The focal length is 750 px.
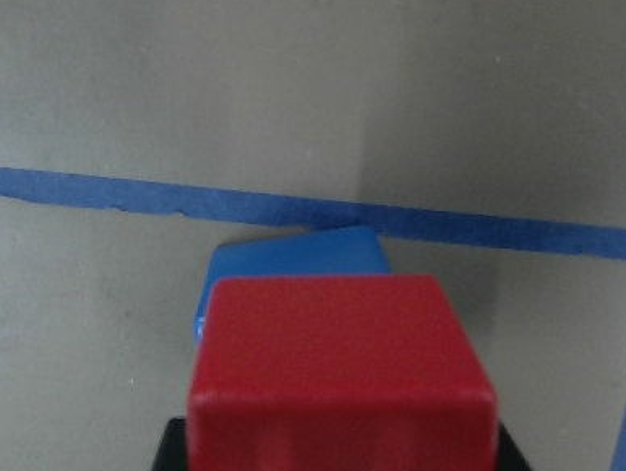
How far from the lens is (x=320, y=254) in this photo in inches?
8.15

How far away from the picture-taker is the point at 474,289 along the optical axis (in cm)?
23.3

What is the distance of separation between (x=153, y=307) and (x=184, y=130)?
0.057 metres

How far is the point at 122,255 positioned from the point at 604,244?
0.145 metres

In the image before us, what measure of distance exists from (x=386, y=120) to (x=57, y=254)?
10.6cm

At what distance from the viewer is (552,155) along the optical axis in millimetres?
220

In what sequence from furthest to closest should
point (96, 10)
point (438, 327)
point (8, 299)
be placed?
point (8, 299)
point (96, 10)
point (438, 327)

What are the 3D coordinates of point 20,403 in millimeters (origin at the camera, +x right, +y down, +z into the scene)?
(-94, 54, 240)

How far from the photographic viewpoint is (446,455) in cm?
12.4

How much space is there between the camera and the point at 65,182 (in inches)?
8.55

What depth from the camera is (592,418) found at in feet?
0.818

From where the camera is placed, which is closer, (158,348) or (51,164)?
(51,164)

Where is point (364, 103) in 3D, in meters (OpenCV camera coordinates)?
(0.015, -0.038, 0.213)

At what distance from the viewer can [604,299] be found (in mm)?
236

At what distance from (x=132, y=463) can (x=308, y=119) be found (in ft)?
0.418

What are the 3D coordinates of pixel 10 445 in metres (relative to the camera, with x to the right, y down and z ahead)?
(-0.098, 0.068, 0.245)

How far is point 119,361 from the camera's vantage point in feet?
0.777

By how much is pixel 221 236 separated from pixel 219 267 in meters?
0.016

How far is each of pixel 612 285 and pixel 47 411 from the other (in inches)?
7.12

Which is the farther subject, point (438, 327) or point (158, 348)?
point (158, 348)

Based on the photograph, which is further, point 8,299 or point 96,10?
point 8,299

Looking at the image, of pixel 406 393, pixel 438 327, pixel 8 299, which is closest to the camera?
pixel 406 393

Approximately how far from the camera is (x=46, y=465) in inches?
9.77
